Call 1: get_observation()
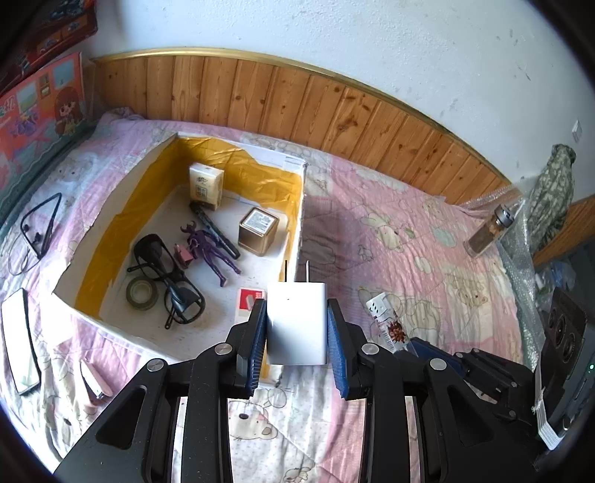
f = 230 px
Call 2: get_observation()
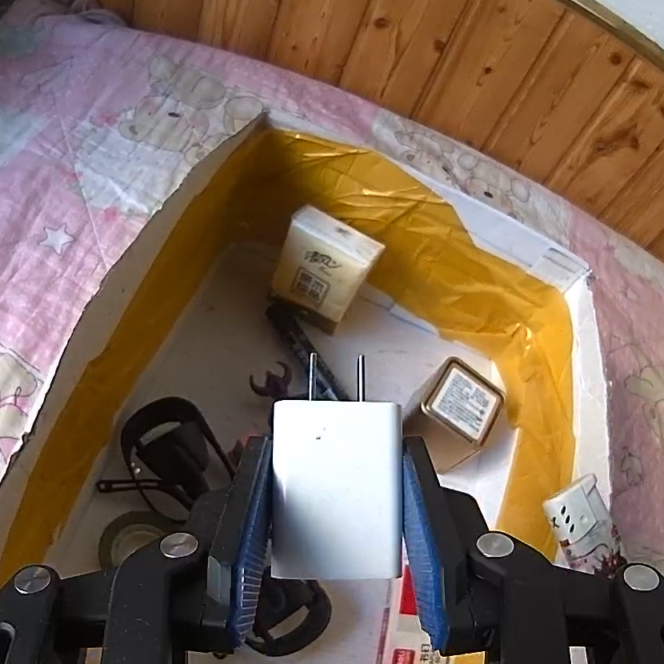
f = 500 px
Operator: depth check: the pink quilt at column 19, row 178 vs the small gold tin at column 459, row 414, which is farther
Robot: The pink quilt
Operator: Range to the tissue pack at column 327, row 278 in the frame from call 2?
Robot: 29.7 cm
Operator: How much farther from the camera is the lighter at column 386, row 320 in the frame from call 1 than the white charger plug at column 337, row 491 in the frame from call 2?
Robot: 5.5 cm
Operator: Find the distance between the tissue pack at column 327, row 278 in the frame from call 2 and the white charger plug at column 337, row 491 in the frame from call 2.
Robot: 20.1 cm
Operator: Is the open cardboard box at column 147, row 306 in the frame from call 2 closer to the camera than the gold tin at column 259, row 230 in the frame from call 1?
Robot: Yes
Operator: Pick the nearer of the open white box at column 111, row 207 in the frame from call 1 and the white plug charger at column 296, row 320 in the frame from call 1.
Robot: The white plug charger
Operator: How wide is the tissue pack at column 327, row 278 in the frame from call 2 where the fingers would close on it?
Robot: 5.4 cm
